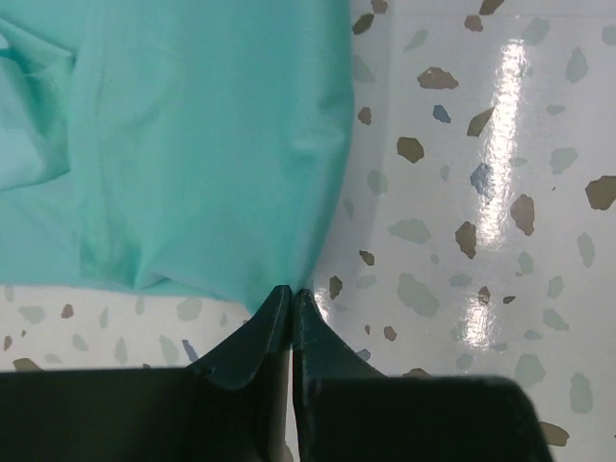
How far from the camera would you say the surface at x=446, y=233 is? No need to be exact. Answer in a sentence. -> That's 20 cm.
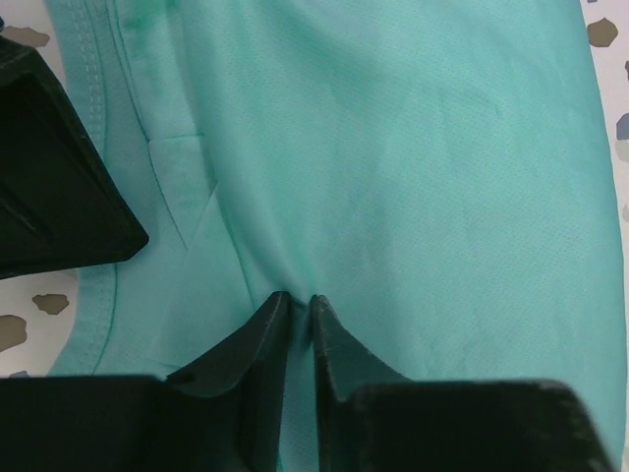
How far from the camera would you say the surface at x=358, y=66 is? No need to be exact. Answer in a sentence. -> That's 14 cm.
